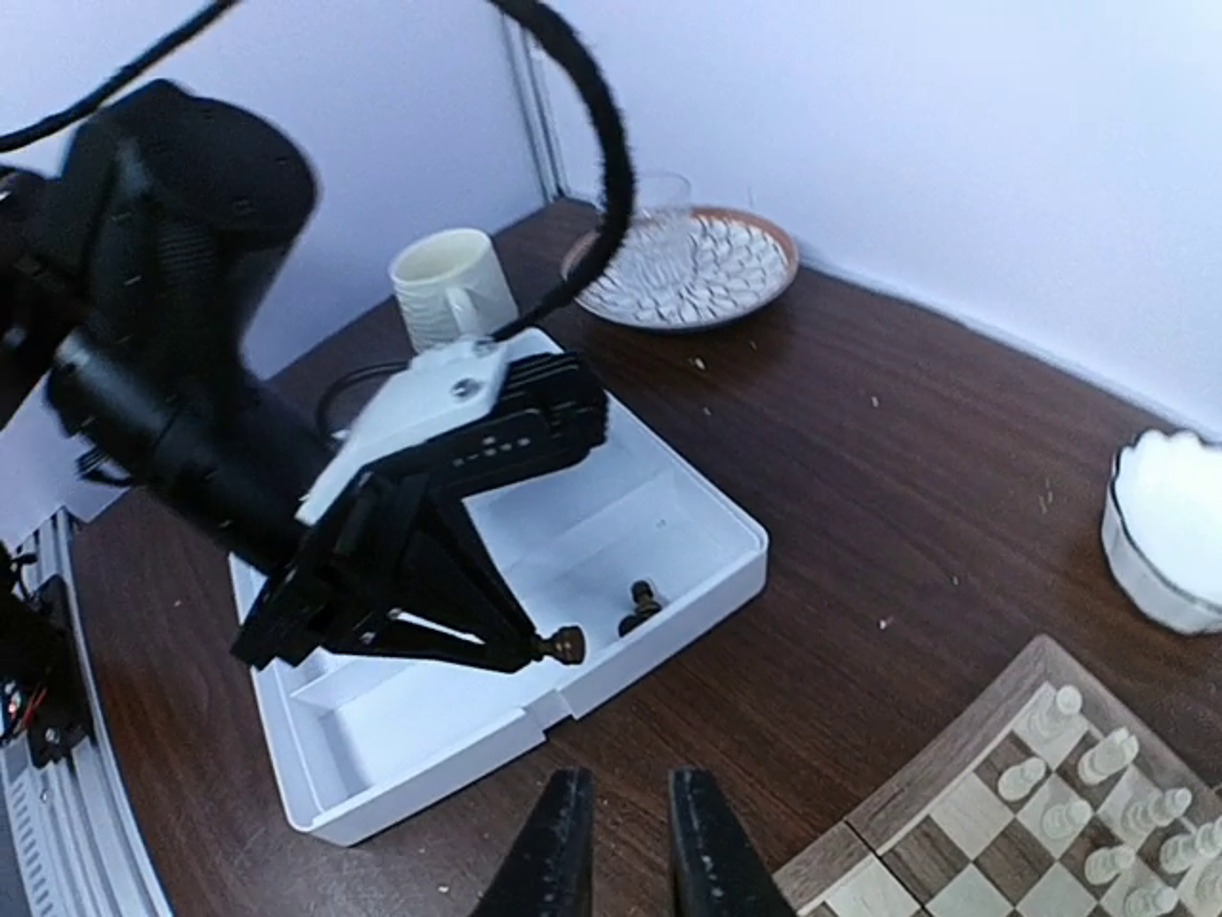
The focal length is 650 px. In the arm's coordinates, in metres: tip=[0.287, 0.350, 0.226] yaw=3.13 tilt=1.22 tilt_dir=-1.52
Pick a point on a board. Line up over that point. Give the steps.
Board: pixel (936, 845)
Spot straight below the gripper: (708, 913)
Offset right in the image: about 0.101 m
Offset up in the image: about 0.013 m
Image right, in the arm's axes = (cos(yaw), sin(yaw)) = (cos(3.13), sin(3.13)) = (-1.000, 0.012)
Image up, in the arm's axes = (-sin(yaw), cos(yaw)) = (-0.012, -1.000)
Move = offset right * image right + offset up * image up = 0.101 * (-1.000, 0.012) + 0.013 * (-0.012, -1.000) = (-0.101, -0.012) m
New position = tip + move = (0.287, 0.350) + (-0.101, -0.012) = (0.186, 0.338) m
Length of the move = sqrt((-0.101)^2 + (-0.012)^2) = 0.102 m
Already lined up (within 0.02 m)? 0.102 >= 0.02, so no
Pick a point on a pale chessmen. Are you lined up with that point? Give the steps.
Pale chessmen: pixel (1114, 753)
Spot straight below the gripper: (708, 913)
Offset right in the image: about 0.183 m
Offset up in the image: about 0.026 m
Image right, in the arm's axes = (cos(yaw), sin(yaw)) = (cos(3.13), sin(3.13)) = (-1.000, 0.012)
Image up, in the arm's axes = (-sin(yaw), cos(yaw)) = (-0.012, -1.000)
Move = offset right * image right + offset up * image up = 0.183 * (-1.000, 0.012) + 0.026 * (-0.012, -1.000) = (-0.183, -0.024) m
New position = tip + move = (0.287, 0.350) + (-0.183, -0.024) = (0.104, 0.326) m
Length of the move = sqrt((-0.183)^2 + (-0.024)^2) = 0.185 m
Lined up (within 0.02 m)? 0.185 >= 0.02, so no
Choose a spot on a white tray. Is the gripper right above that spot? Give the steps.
White tray: pixel (375, 740)
Spot straight below the gripper: (708, 913)
Offset right in the image: about -0.176 m
Offset up in the image: about 0.090 m
Image right, in the arm's axes = (cos(yaw), sin(yaw)) = (cos(3.13), sin(3.13)) = (-1.000, 0.012)
Image up, in the arm's axes = (-sin(yaw), cos(yaw)) = (-0.012, -1.000)
Move = offset right * image right + offset up * image up = -0.176 * (-1.000, 0.012) + 0.090 * (-0.012, -1.000) = (0.175, -0.092) m
New position = tip + move = (0.287, 0.350) + (0.175, -0.092) = (0.462, 0.258) m
Length of the move = sqrt(0.175^2 + (-0.092)^2) = 0.198 m
Lined up (within 0.02 m)? 0.198 >= 0.02, so no
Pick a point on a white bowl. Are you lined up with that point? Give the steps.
White bowl: pixel (1165, 495)
Spot straight below the gripper: (708, 913)
Offset right in the image: about 0.327 m
Offset up in the image: about 0.183 m
Image right, in the arm's axes = (cos(yaw), sin(yaw)) = (cos(3.13), sin(3.13)) = (-1.000, 0.012)
Image up, in the arm's axes = (-sin(yaw), cos(yaw)) = (-0.012, -1.000)
Move = offset right * image right + offset up * image up = 0.327 * (-1.000, 0.012) + 0.183 * (-0.012, -1.000) = (-0.329, -0.179) m
New position = tip + move = (0.287, 0.350) + (-0.329, -0.179) = (-0.042, 0.171) m
Length of the move = sqrt((-0.329)^2 + (-0.179)^2) = 0.375 m
Lined up (within 0.02 m)? 0.375 >= 0.02, so no
